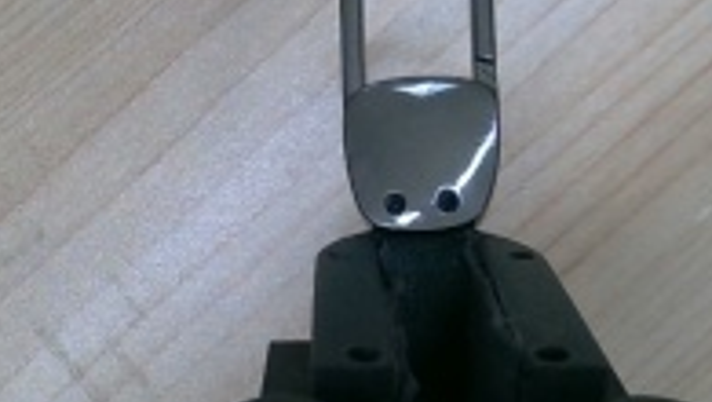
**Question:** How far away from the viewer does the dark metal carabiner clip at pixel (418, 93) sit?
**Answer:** 95 millimetres

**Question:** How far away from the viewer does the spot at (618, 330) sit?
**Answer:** 137 millimetres

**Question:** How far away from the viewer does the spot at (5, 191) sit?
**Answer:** 141 millimetres

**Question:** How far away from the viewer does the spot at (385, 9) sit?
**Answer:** 141 millimetres

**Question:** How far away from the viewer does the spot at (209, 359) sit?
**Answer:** 138 millimetres

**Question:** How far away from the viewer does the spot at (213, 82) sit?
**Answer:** 141 millimetres

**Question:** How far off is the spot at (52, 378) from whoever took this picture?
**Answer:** 138 millimetres

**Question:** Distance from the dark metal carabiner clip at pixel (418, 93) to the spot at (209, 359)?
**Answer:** 68 millimetres

